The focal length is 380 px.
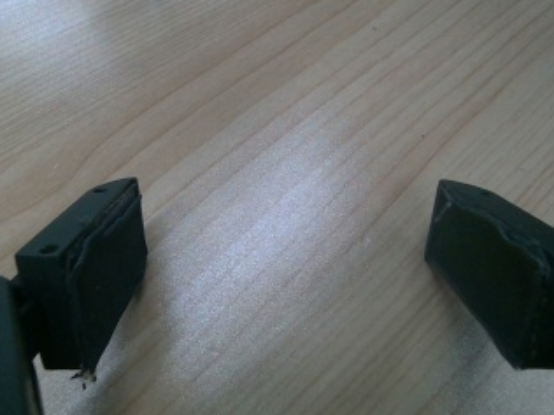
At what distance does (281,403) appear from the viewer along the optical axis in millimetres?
90

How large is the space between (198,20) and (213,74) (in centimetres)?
2.8

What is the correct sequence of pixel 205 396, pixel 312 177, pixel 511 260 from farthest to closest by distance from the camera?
pixel 312 177
pixel 205 396
pixel 511 260

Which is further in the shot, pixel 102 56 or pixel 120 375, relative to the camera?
pixel 102 56

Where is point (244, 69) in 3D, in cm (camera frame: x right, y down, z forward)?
(-1.1, -4.8, 13.3)

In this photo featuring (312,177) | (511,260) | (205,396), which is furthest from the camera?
(312,177)

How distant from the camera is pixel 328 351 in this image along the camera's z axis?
96 millimetres

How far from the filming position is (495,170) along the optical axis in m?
0.121

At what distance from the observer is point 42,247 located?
62mm

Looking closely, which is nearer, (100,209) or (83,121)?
(100,209)

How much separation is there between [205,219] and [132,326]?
0.112 ft

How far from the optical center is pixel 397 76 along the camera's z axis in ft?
0.443

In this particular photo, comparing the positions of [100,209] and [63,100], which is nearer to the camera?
[100,209]

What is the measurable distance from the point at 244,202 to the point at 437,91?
7.8cm

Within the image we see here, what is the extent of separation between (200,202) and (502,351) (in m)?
0.080

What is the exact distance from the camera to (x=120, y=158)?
11.5 cm

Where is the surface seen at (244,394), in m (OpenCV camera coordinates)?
(-0.008, 0.045, 0.090)

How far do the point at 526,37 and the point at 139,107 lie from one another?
0.145 meters

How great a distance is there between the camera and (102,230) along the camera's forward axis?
0.073m

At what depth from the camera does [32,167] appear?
4.43 inches

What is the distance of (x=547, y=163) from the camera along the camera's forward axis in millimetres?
123

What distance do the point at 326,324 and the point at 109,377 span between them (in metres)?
0.055

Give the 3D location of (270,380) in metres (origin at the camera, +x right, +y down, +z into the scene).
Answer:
(-0.002, 0.042, 0.092)
